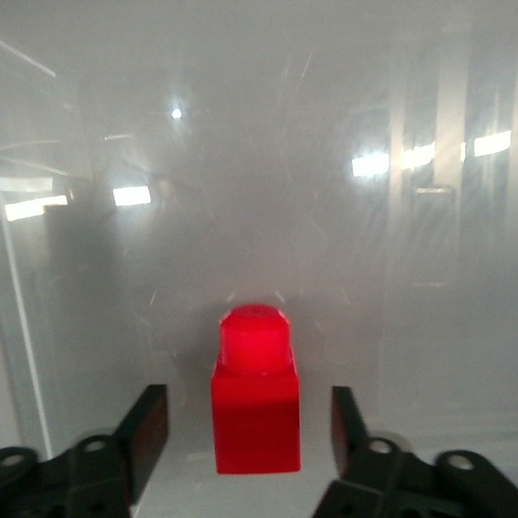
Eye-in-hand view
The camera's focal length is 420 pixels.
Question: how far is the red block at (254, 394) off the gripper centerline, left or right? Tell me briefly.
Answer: Best guess: 0.3 cm right.

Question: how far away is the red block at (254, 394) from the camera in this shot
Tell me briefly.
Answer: That's 14.5 cm.

